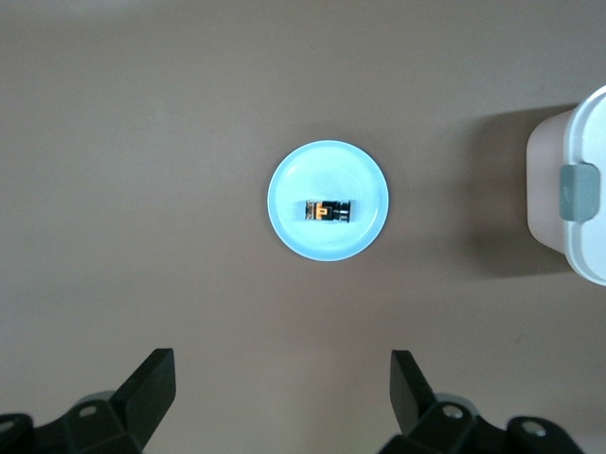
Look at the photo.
Question: I need the white lidded box seen at (578, 189) at the light blue plate seen at (328, 161). Do I move it left or right in the picture?
Answer: Left

Question: Seen in the photo, is the white lidded box seen at (578, 189) positioned left or right of the orange switch?
Answer: Right

Question: Is the light blue plate seen at (328, 161) too wide to fit between gripper fingers opened all the way to 95mm? Answer yes or no.
Answer: Yes

